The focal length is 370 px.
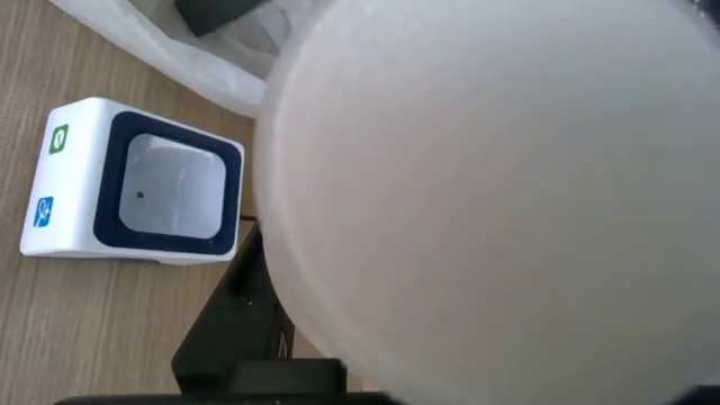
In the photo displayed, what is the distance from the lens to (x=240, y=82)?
12.83 inches

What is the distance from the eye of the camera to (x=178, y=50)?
0.908 ft

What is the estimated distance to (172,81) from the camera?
29.6cm

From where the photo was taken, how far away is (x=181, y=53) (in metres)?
0.28
